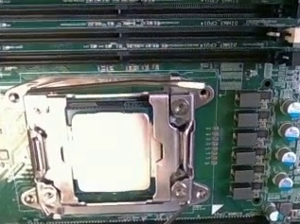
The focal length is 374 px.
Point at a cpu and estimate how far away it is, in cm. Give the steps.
Pixel: (109, 153)
Endpoints: (109, 111), (112, 192)
Apparent size = √((112 - 109)² + (192 - 111)²) = 81 px
Physical size ≈ 4.3 cm
Distance = focal length · physical size / apparent size = 374 · 4.3 / 81 = 19.9 cm
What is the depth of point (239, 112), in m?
0.189
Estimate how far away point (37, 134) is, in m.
0.186
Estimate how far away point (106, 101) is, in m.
0.183
